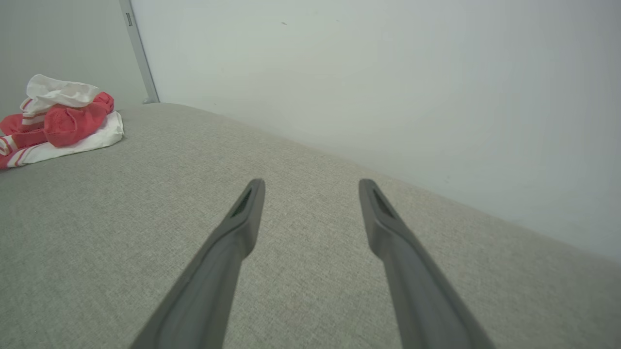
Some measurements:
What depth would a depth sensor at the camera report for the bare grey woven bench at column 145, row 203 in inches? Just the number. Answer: 9.4
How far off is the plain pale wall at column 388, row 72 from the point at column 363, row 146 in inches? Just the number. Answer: 5.8
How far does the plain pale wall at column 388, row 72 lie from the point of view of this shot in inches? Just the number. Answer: 15.8
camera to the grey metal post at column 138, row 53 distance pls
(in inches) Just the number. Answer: 30.6
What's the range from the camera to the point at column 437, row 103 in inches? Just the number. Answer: 15.0
